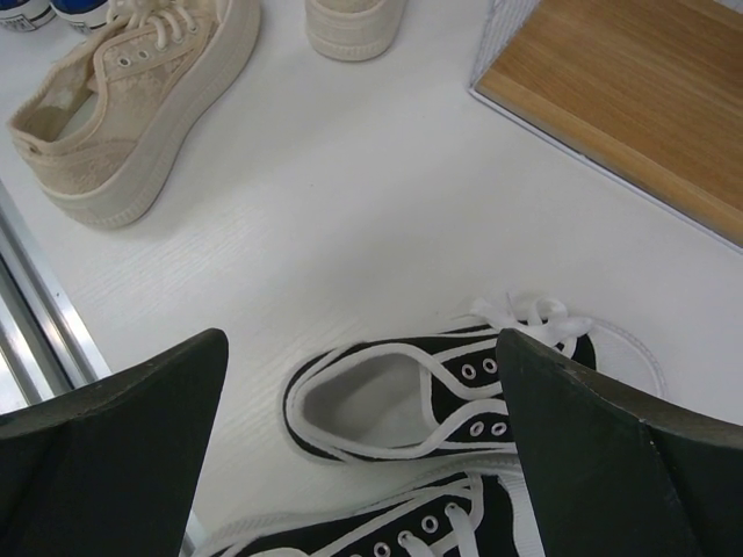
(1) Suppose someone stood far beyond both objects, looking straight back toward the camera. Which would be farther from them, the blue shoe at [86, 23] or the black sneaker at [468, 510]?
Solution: The black sneaker.
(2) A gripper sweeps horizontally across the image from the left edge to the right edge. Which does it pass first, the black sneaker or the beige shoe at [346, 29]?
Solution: The beige shoe.
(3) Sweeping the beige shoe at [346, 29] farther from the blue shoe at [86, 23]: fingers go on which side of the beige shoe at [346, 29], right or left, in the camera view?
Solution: Left.
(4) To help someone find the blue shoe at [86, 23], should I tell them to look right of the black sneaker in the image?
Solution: No.
